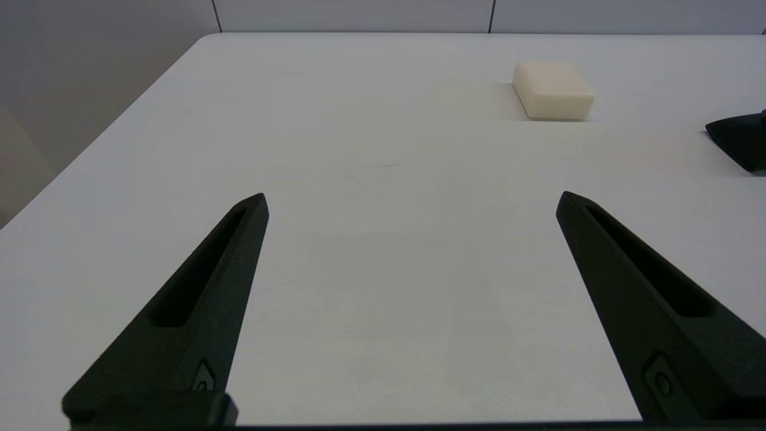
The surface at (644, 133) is 0.00 metres above the table.
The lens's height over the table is 0.19 metres.
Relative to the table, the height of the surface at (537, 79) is 0.03 metres.
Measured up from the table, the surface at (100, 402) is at 0.13 metres.
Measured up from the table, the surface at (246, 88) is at 0.00 metres.
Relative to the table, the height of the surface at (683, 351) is 0.13 metres.
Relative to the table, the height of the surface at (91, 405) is 0.13 metres.
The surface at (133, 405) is 0.13 metres above the table.
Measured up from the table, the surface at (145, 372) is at 0.13 metres.
